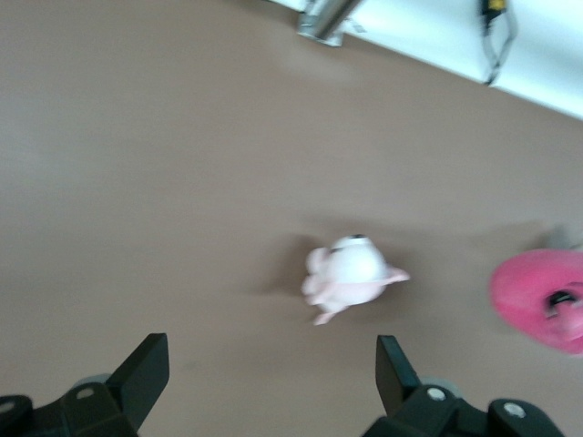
Prompt: which one is more distant the point at 475,167 or the point at 434,411
Response: The point at 475,167

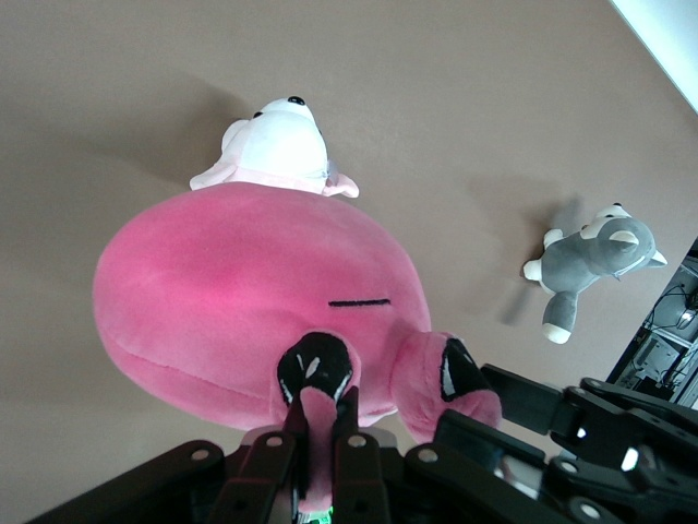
Prompt: which one is more distant the point at 15,320 or the pale plush at 278,146
Response: The point at 15,320

